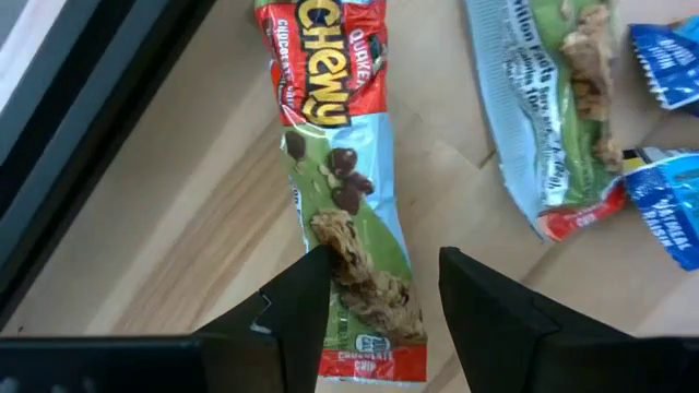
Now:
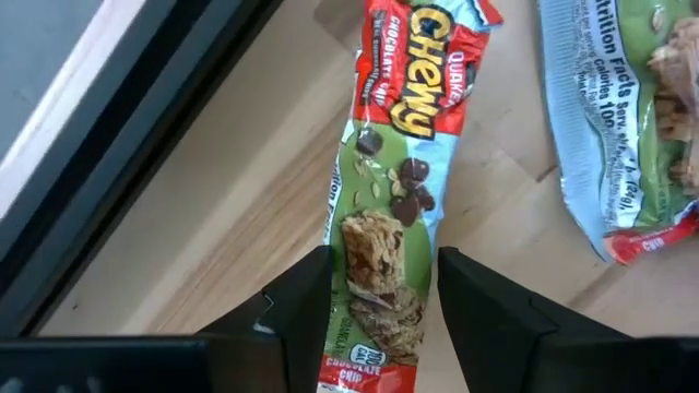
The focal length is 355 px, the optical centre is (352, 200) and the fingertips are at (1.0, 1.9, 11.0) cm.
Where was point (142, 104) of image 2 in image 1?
[72, 108]
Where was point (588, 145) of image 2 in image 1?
[522, 130]
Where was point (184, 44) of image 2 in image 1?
[109, 48]
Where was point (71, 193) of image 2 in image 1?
[9, 200]
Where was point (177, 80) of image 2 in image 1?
[106, 85]
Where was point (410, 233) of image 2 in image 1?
[358, 220]
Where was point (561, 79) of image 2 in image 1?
[493, 68]
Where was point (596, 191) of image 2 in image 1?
[533, 174]
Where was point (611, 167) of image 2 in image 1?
[541, 149]
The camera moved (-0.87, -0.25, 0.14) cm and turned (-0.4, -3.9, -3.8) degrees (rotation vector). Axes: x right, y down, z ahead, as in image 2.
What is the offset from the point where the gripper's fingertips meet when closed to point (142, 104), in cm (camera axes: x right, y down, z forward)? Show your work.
Match in image 1: (72, 108)
Lens distortion: small
Corrected for the turn = (72, 108) rotated by (0.4, 3.9, 3.8) degrees = (115, 93)
Shift in x = 115 − 142 = -27 px
Pixels from centre = 115 − 352 = -237 px
Depth = (focal length × move right − pixels from centre × move ahead) ÷ shift = (355 × (-0.87) − (-237) × 0.14) ÷ (-27) = (-308.85 − (-33.18)) ÷ (-27) = -275.67 ÷ (-27) = 10.2 cm
Right of the camera = (x − centre x) × depth ÷ focal length = (142 − 352) × 10.2 ÷ 355 = -6.0 cm
Down from the camera = (y − centre y) × depth ÷ focal length = (104 − 200) × 10.2 ÷ 355 = -2.8 cm
From the fingertips = (right, down, depth) − fingertips = (-6.0, -2.8, 10.2) − (1.0, 1.9, 11.0) = (-7.0, -4.7, -0.8) cm
Between the fingers? no
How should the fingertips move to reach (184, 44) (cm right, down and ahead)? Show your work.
Match in image 1: (109, 48)
Lens distortion: small
Corrected for the turn = (109, 48) rotated by (0.4, 3.9, 3.8) degrees = (152, 37)
Shift in x = 152 − 184 = -32 px
Pixels from centre = 152 − 352 = -200 px
Depth = (focal length × move right − pixels from centre × move ahead) ÷ shift = (355 × (-0.87) − (-200) × 0.14) ÷ (-32) = (-308.85 − (-28)) ÷ (-32) = -280.85 ÷ (-32) = 8.8 cm
Right of the camera = (x − centre x) × depth ÷ focal length = (184 − 352) × 8.8 ÷ 355 = -4.2 cm
Down from the camera = (y − centre y) × depth ÷ focal length = (44 − 200) × 8.8 ÷ 355 = -3.9 cm
From the fingertips = (right, down, depth) − fingertips = (-4.2, -3.9, 8.8) − (1.0, 1.9, 11.0) = (-5.2, -5.8, -2.2) cm
Between the fingers? no
